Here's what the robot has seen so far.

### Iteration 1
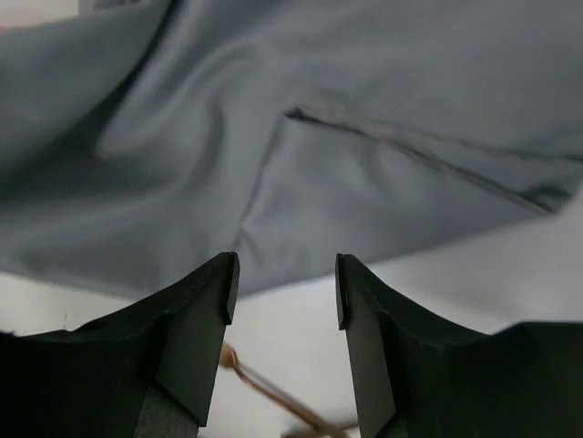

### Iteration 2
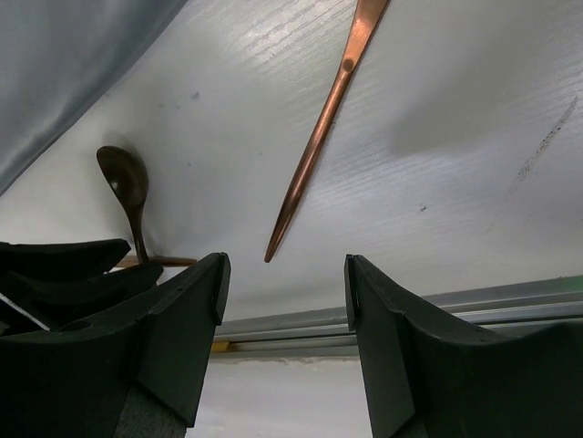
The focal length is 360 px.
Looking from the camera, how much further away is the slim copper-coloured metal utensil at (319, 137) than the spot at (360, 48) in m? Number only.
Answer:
0.030
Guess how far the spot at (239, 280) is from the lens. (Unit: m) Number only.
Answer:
0.276
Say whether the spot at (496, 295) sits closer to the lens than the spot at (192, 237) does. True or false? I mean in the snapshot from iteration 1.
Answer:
True.
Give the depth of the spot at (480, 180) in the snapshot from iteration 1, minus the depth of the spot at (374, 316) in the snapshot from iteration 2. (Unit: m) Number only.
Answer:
0.117
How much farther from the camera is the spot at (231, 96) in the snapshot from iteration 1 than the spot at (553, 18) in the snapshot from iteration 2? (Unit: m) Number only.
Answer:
0.137
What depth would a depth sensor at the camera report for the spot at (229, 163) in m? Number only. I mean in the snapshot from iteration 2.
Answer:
0.210
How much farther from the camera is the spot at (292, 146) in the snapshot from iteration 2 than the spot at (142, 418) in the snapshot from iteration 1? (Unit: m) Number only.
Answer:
0.117
